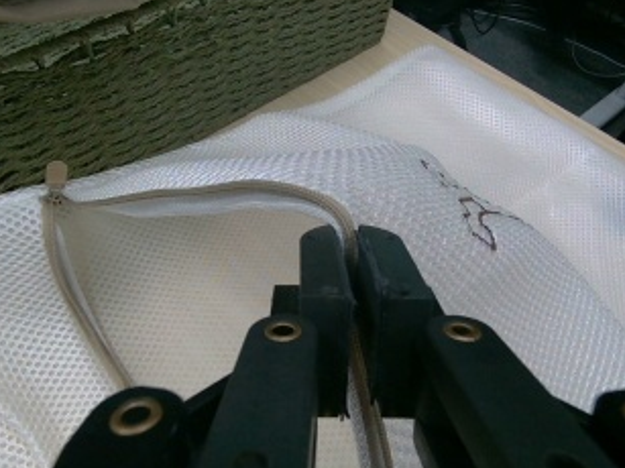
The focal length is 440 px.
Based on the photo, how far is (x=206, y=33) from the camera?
288mm

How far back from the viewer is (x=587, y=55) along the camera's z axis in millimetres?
1598

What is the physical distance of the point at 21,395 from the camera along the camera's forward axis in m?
0.20

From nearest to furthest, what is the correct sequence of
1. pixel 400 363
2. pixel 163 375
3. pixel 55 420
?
pixel 400 363, pixel 55 420, pixel 163 375

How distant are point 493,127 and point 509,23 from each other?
1631 mm

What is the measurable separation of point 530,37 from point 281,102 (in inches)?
64.59

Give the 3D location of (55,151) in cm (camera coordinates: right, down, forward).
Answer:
(-15.7, -5.0, 26.8)

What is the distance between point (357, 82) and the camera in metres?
0.40

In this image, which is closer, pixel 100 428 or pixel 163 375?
pixel 100 428

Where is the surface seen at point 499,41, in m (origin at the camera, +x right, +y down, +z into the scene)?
(0.687, -0.706, 1.620)

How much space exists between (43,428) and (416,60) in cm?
39.3

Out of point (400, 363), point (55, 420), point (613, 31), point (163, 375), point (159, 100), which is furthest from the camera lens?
point (613, 31)

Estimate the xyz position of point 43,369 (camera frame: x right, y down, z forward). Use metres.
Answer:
(-0.123, 0.062, 0.200)

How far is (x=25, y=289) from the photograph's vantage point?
0.20m

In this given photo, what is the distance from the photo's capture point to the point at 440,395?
64mm

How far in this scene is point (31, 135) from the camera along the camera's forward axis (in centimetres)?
25.0

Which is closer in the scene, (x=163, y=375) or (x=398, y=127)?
(x=163, y=375)

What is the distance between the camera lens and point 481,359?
0.211 ft

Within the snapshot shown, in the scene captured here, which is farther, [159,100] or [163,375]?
[159,100]

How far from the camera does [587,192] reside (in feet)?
1.10

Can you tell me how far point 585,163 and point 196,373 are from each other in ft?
1.06

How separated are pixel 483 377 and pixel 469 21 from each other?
1.91m

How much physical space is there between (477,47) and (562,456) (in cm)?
178.4
